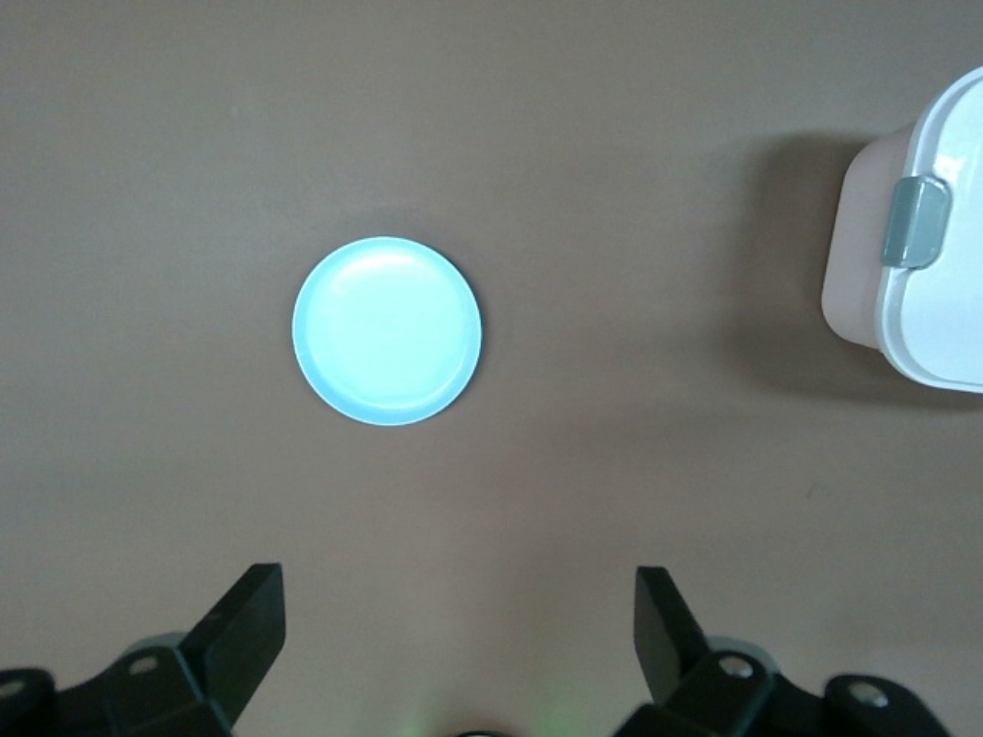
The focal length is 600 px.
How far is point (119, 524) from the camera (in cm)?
63.7
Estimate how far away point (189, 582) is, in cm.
64.9
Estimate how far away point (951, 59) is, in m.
0.554
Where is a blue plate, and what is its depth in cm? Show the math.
Location: (387, 321)
Edges: (319, 264), (454, 398)
Span in pixels = √((454 - 319)² + (398 - 264)²) = 190 px
Real span ≈ 18.6 cm
Distance from the camera = focal length × real span / span in pixels = 600 × 18.6 / 190 = 58.7 cm
